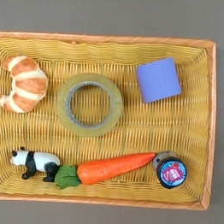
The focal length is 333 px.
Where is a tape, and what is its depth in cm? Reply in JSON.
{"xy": [90, 131], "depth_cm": 57.4}
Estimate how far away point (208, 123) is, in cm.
55.2
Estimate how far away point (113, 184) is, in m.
0.608
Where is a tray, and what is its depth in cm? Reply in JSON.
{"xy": [191, 113], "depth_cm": 59.3}
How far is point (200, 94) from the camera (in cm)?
56.6
